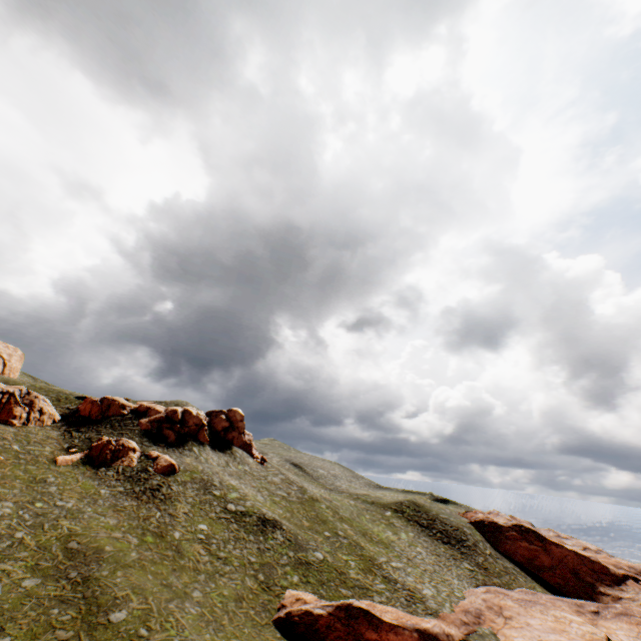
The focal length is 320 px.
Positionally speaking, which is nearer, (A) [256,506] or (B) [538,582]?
(A) [256,506]

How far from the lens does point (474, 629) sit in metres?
34.7

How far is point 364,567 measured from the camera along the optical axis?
4047 centimetres

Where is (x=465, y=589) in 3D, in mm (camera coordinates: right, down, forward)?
(19826, 36840, 43906)

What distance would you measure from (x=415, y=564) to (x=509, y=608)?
38.2ft

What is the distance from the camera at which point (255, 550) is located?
3688cm

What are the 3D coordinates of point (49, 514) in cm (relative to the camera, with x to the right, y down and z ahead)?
(-2614, 1870, 3092)

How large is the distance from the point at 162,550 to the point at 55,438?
88.4ft

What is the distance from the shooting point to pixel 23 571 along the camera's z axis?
24.3 metres

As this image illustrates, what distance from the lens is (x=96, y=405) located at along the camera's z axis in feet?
180

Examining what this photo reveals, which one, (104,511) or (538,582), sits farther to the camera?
(538,582)

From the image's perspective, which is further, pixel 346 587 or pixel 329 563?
pixel 329 563

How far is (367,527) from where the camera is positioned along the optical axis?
5303 centimetres

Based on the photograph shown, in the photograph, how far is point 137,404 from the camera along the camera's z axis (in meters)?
59.3

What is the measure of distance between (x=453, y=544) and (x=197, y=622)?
151ft

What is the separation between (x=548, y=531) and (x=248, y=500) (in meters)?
75.8

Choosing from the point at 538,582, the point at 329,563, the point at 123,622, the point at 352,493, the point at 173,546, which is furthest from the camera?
the point at 352,493

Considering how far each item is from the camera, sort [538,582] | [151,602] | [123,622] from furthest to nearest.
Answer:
[538,582]
[151,602]
[123,622]

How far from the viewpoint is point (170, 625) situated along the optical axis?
23672 mm

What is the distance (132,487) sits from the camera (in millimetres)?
39750

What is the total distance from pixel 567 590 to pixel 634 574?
56.6ft

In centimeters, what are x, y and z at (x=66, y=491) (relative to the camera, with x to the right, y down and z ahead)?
(-2802, 1885, 3538)

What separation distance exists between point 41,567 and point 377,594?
106ft
